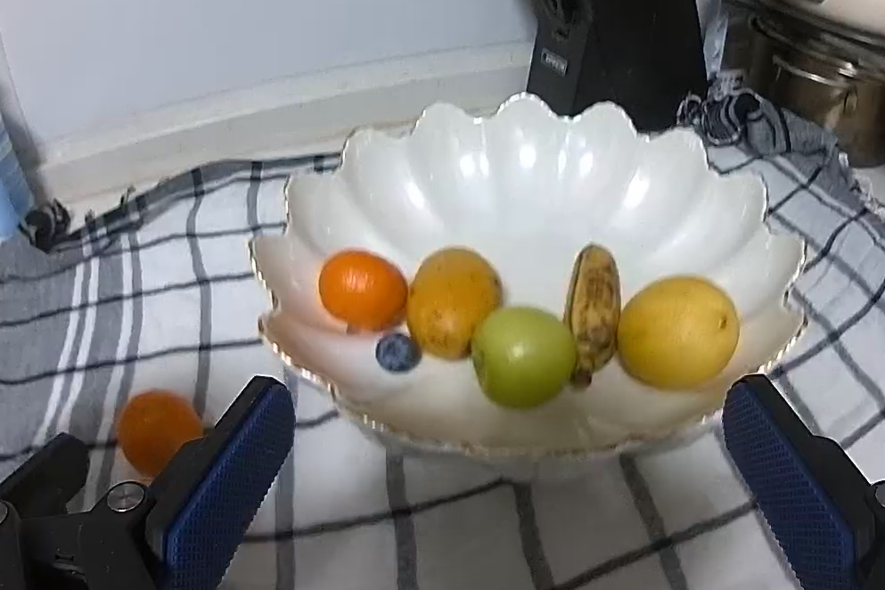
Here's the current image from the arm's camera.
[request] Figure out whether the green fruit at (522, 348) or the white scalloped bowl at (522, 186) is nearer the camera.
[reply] Looks like the green fruit.
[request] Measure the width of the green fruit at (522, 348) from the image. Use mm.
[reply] Maybe 46 mm.
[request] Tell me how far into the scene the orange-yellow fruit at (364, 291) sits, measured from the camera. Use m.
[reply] The camera is 0.268 m from the orange-yellow fruit at (364, 291).
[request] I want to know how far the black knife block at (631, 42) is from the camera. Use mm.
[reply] The depth is 437 mm.
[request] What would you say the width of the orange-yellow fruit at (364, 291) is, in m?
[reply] Looks like 0.047 m.
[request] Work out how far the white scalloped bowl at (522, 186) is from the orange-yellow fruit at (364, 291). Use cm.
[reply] 15.5 cm or so.
